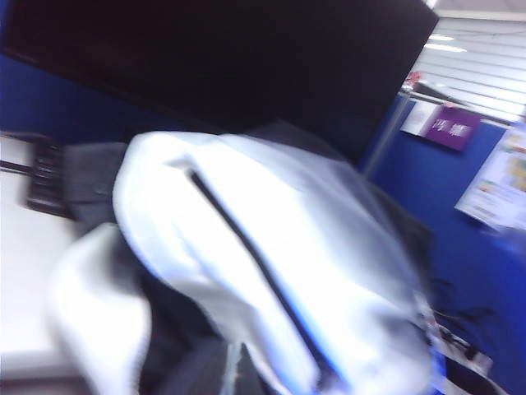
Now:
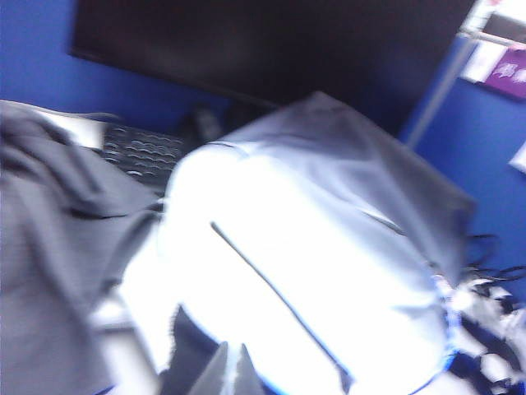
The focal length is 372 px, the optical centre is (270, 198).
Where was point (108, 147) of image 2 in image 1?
[41, 165]
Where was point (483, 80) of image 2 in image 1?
[423, 133]
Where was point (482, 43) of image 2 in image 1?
[418, 101]
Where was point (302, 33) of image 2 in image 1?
[264, 63]
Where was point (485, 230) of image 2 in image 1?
[437, 273]
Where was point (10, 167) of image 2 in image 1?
out of view
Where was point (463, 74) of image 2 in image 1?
[405, 128]
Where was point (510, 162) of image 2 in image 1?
[456, 207]
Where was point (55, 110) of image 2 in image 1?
out of view
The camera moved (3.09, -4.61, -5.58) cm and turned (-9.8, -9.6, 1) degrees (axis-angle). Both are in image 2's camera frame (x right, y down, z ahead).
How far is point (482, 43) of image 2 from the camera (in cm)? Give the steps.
Same point in image 1: (418, 101)
Lens distortion: small
With the camera's turn undone = (418, 101) rotated by (9.8, 9.6, -1) degrees = (507, 13)
Disparity in y = 13 - 43 = -30 px
Pixels from centre = 13 - 198 = -185 px
Depth = (focal length · move down - pixels from centre · move ahead) / disparity = (372 · (-4.61) - (-185) · (-5.58)) / (-30) = (-1714.92 - 1032.3) / (-30) = -2747.22 / (-30) = 91.6 cm
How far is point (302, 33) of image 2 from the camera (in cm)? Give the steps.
Same point in image 1: (264, 63)
Lens distortion: small
With the camera's turn undone = (264, 63) rotated by (9.8, 9.6, -1) degrees = (326, -17)
Disparity in y = -17 - 33 = -50 px
Pixels from centre = -17 - 198 = -215 px
Depth = (focal length · move down - pixels from centre · move ahead) / disparity = (372 · (-4.61) - (-215) · (-5.58)) / (-50) = (-1714.92 - 1199.7) / (-50) = -2914.62 / (-50) = 58.3 cm
